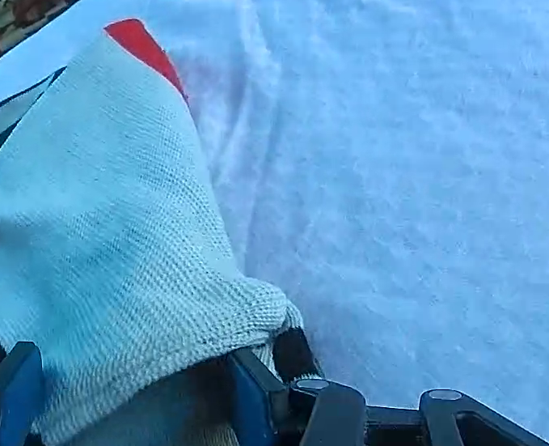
Distance of the surface at (201, 391) from the lens? Give it in metres. Round it. Format: JSON
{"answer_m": 0.16}
Distance of the surface at (240, 305) from the lens? Give it in metres. Round it. Format: JSON
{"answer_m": 0.15}
Distance of the surface at (270, 428) from the lens? Give it in metres. Round it. Format: JSON
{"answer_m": 0.10}
Distance of the surface at (42, 282) from the lens? Give it in metres. Round it. Format: JSON
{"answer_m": 0.20}
Distance of the surface at (230, 307) from the lens? Give it in metres. Round it. Format: JSON
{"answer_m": 0.15}
Distance of the surface at (239, 116) from the lens? Give it in metres. Round it. Format: JSON
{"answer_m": 0.24}
What is the depth value of the surface at (460, 222)? Give it in metres. Round it. Format: JSON
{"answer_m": 0.17}
Report the point-to-point distance between the surface at (239, 116) and the surface at (201, 391). Give it in metres. Round it. Format: JSON
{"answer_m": 0.12}
